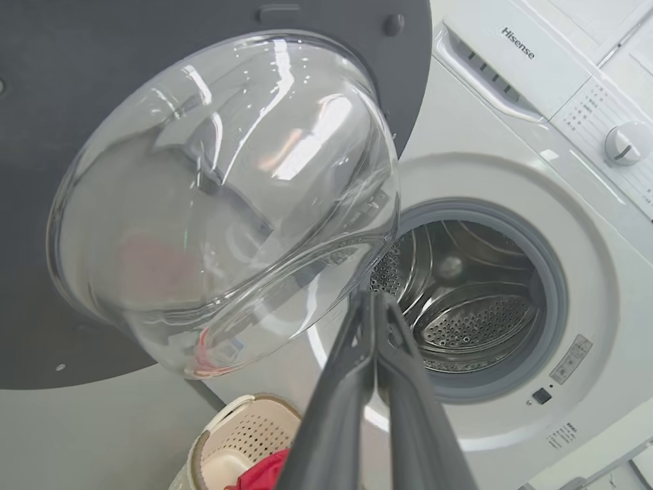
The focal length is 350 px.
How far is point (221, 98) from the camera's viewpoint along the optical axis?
6.76 inches

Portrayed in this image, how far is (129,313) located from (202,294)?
41 millimetres

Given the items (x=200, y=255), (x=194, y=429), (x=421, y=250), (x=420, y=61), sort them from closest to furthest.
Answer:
(x=200, y=255) < (x=420, y=61) < (x=194, y=429) < (x=421, y=250)

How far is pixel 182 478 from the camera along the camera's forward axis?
42.0 centimetres

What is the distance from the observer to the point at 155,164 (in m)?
0.17

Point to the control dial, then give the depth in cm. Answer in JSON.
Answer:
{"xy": [629, 143], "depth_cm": 37.4}

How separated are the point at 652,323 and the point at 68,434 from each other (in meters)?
0.78

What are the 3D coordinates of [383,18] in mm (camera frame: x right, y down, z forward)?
(37, -145, 226)

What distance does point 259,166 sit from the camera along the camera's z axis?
0.18 meters

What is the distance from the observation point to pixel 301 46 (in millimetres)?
191

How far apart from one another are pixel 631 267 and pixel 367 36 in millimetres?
421

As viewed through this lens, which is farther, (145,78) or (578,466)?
(578,466)

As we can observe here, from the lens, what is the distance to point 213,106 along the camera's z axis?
17.1 cm

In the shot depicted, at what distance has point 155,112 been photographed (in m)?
0.17

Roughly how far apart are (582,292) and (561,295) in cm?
2.7

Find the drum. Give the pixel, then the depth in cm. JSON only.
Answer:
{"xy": [473, 306], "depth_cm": 78.4}

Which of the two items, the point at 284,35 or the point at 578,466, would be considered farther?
the point at 578,466

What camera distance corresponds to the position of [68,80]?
14.7cm

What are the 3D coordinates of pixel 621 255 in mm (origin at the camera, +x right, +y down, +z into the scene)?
(371, 12, 393)
